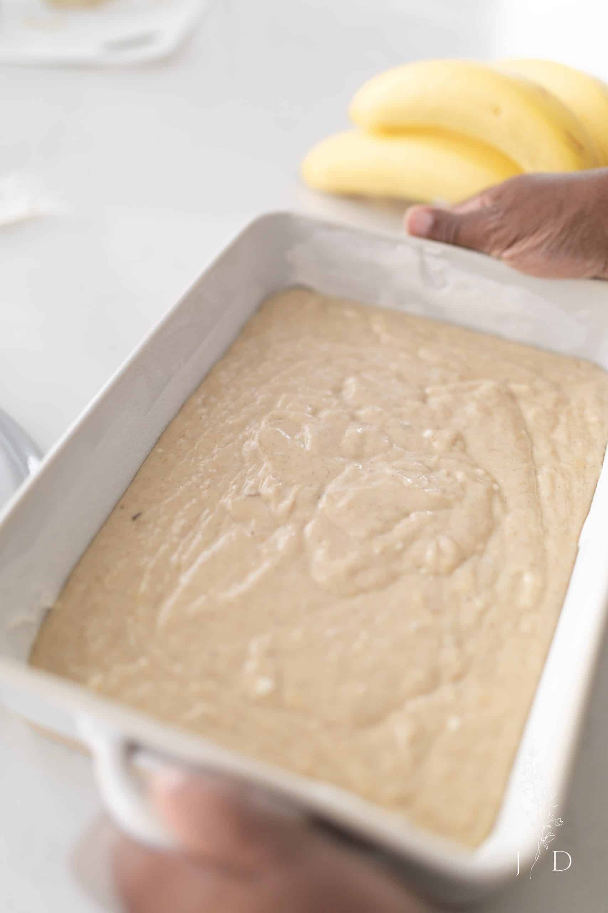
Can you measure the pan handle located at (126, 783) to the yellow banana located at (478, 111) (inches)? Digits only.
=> 21.9
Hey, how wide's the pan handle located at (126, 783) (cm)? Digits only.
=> 3.2
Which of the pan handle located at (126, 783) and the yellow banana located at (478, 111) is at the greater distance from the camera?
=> yellow banana
